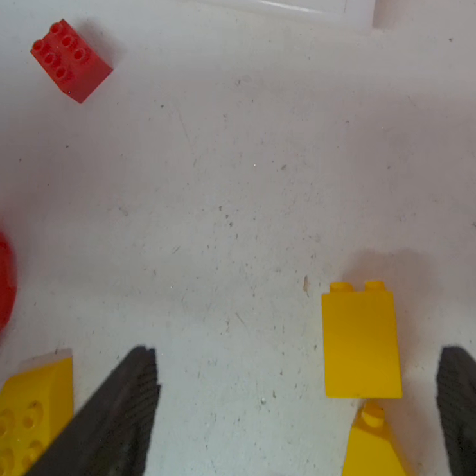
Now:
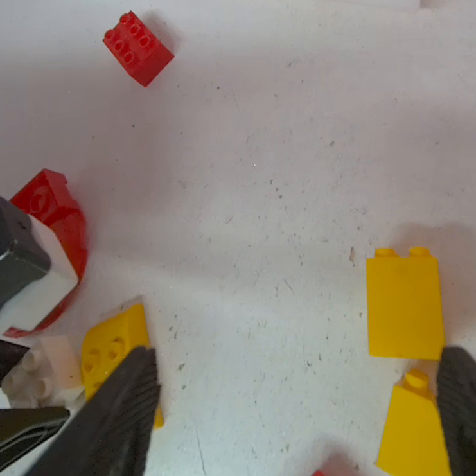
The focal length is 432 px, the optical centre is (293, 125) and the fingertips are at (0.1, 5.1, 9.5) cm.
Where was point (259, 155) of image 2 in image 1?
[208, 180]
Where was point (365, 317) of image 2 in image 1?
[320, 350]
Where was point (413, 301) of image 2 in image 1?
[369, 337]
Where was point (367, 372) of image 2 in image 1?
[322, 408]
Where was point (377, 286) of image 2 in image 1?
[333, 321]
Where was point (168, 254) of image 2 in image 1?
[108, 288]
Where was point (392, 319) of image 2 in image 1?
[347, 355]
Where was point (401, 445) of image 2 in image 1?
out of view
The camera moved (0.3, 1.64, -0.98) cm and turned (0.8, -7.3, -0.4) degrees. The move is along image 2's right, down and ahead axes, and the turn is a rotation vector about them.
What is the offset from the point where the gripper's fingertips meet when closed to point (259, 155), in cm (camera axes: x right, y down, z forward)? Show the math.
Match in image 1: (208, 180)
Lens distortion: small, but non-square pixels can throw off triangulation
Estimated depth ≈ 27.9 cm
Right of the camera = (x − centre x) × depth ÷ focal length = (259 − 293) × 27.9 ÷ 432 = -2.2 cm
Down from the camera = (y − centre y) × depth ÷ focal length = (155 − 125) × 27.9 ÷ 432 = 1.9 cm
Offset = (right, down, depth) − fingertips = (-2.2, 1.9, 27.9) − (0.1, 5.1, 9.5) = (-2.3, -3.2, 18.4) cm
If I closed now, would that point be between the fingertips? no
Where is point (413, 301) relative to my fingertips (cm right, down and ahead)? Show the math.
Match in image 1: (369, 337)
Lens distortion: small
Without the rotation = (369, 337) rotated by (-0.8, 7.3, 0.4) degrees = (427, 352)
Disparity in y = 352 − 301 = 51 px
Pixels from centre = 352 − 125 = 227 px
Depth = (focal length × move down − pixels from centre × move ahead) ÷ disparity = (432 × 1.64 − 227 × (-0.98)) ÷ 51 = (708.48 − (-222.46)) ÷ 51 = 930.94 ÷ 51 = 18.3 cm
Right of the camera ≈ 5.1 cm
Down from the camera ≈ 6.9 cm
Offset = (right, down, depth) − fingertips = (5.1, 6.9, 18.3) − (0.1, 5.1, 9.5) = (5.0, 1.8, 8.8) cm
If I closed now, would that point be between the fingertips? no
